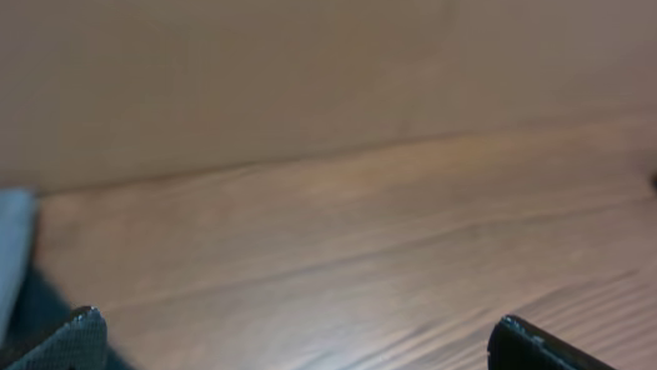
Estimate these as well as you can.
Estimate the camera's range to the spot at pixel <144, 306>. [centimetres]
Around 38.9cm
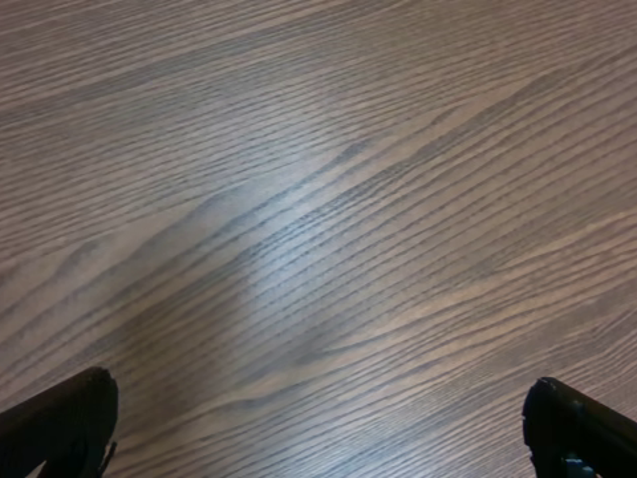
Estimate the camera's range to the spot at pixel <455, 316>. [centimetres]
Around 30.2cm
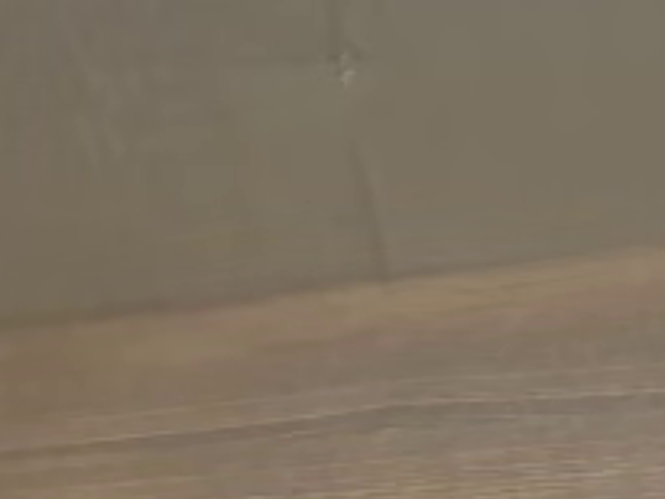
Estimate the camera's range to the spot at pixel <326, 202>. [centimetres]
Around 62.8cm
